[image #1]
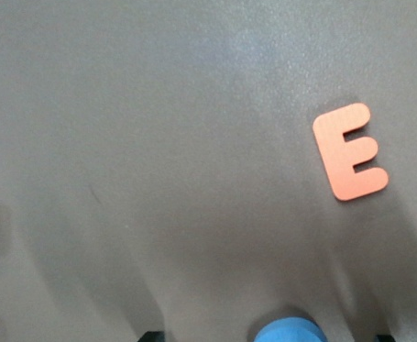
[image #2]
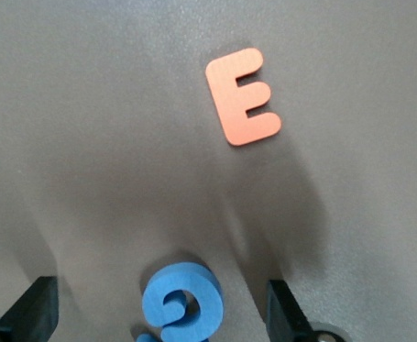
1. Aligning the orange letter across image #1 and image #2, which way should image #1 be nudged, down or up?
Up.
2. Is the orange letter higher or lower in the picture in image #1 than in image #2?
Lower.
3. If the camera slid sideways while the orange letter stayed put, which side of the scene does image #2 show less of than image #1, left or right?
Left.
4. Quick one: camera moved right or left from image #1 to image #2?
Right.
